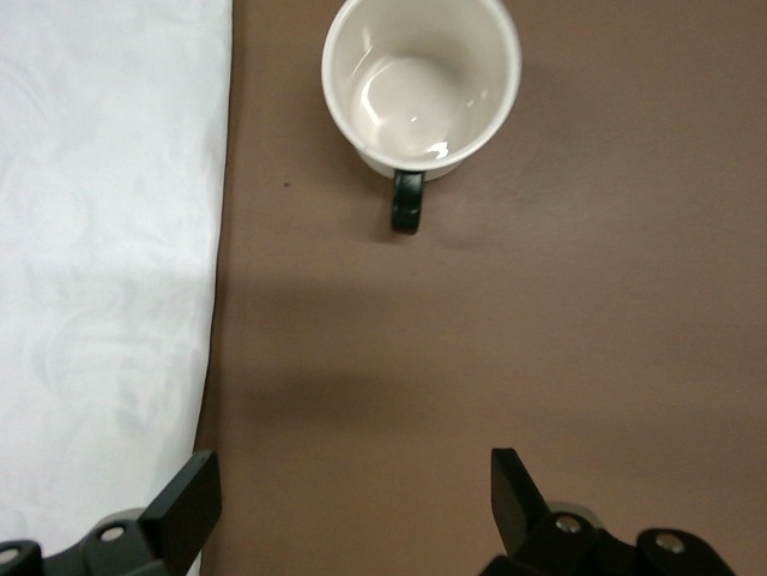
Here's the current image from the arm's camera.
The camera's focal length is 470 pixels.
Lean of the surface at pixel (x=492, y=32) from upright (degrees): 6
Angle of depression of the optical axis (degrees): 84
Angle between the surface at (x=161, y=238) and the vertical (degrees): 88
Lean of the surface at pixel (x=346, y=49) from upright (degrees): 1
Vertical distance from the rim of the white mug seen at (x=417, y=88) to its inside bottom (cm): 7.8
